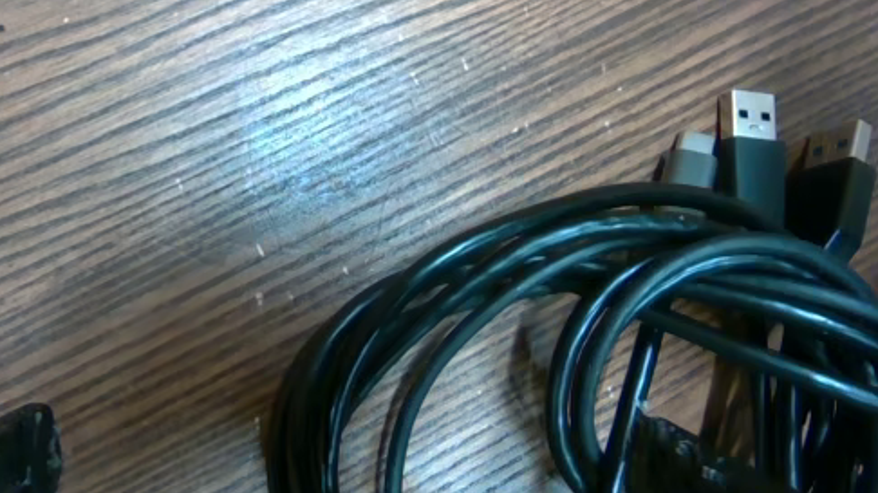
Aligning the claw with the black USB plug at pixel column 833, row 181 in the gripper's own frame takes 11.4 cm right and 2.3 cm up.
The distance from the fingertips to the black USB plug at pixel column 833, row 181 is 12.9 cm.
